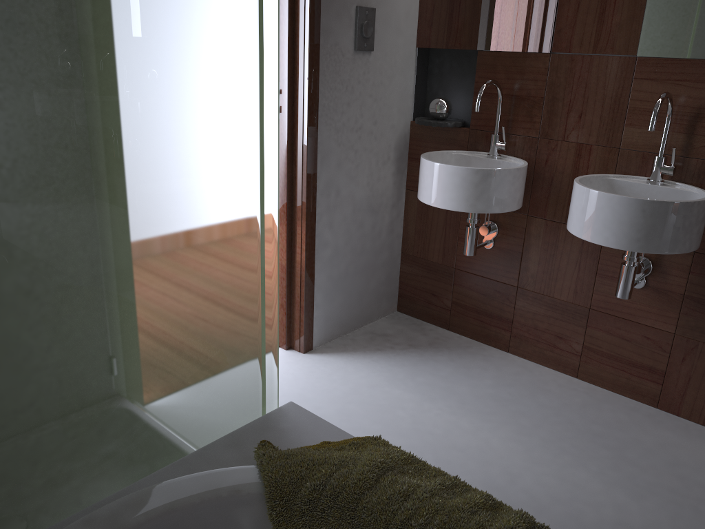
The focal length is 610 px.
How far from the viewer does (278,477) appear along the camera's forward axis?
1.11 meters

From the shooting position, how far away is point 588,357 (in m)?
2.48

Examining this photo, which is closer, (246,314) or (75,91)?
(75,91)

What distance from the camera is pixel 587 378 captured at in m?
2.51

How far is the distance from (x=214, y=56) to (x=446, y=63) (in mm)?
1870

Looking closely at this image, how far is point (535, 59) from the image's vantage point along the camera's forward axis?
7.74 ft

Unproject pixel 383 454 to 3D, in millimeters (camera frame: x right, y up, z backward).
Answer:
(61, -371, -1195)

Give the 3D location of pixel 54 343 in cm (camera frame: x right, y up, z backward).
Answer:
(-49, -13, -100)

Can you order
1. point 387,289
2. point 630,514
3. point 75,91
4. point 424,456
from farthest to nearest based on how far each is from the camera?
point 387,289, point 424,456, point 630,514, point 75,91

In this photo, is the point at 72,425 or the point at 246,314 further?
the point at 246,314

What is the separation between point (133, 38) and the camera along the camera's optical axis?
968 mm

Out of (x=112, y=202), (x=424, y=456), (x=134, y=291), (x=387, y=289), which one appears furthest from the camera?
(x=387, y=289)

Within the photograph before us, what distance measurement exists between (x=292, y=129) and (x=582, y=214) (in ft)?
3.65

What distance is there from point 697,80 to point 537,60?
574 millimetres

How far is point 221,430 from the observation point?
4.37 feet

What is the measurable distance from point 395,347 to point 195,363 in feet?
5.26

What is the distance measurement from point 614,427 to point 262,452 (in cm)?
155

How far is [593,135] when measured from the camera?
89.6 inches

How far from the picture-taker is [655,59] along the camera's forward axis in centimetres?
209

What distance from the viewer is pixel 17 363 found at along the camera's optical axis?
0.96 m

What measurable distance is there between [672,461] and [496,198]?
107 centimetres

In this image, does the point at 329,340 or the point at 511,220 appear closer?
the point at 511,220

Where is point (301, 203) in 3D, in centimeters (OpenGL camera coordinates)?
(-20, 24, -244)
